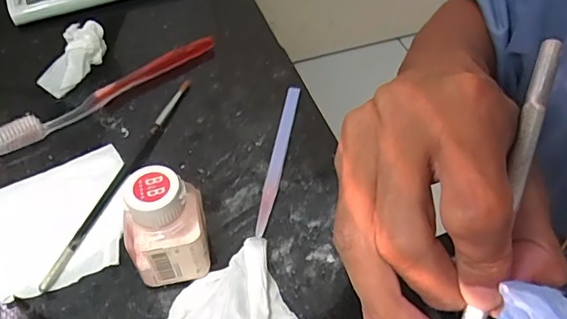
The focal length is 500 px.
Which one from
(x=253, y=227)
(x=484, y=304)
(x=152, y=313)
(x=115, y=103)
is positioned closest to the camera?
(x=484, y=304)

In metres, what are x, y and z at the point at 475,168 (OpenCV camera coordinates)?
(0.057, 0.003, 0.150)

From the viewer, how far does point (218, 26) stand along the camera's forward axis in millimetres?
460

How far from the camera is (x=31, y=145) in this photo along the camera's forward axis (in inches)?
14.55

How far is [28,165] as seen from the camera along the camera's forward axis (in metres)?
0.363

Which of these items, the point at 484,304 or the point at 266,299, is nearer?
the point at 484,304

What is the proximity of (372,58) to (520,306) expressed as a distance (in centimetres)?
162.1

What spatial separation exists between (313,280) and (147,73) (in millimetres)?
220

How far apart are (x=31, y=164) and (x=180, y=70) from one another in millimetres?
139

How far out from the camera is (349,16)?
170.3 centimetres

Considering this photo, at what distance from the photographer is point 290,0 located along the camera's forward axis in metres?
1.532

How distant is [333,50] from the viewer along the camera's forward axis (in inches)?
64.73

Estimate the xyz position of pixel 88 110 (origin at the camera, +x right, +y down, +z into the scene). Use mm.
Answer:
(-150, -38, 383)

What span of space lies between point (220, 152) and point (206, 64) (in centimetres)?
10.0

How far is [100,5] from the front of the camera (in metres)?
0.513

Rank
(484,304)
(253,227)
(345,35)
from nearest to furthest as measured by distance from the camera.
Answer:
(484,304) < (253,227) < (345,35)

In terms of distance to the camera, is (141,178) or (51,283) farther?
(51,283)

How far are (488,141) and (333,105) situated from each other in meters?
1.538

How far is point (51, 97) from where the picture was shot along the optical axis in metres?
0.402

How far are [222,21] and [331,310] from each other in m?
0.292

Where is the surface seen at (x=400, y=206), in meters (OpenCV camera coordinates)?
(0.038, 0.015, 0.165)

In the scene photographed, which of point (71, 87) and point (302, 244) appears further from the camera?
point (71, 87)

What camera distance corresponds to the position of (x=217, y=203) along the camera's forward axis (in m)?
0.334
